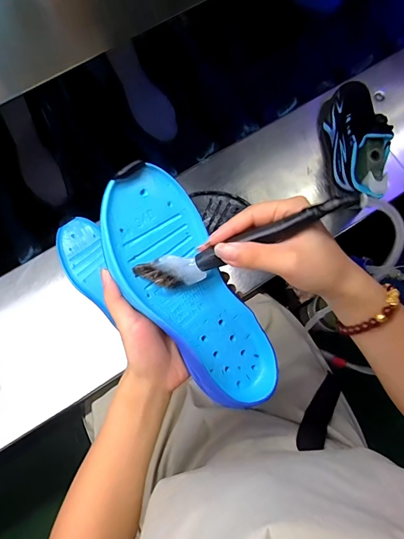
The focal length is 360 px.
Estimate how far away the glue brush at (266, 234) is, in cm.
28.2
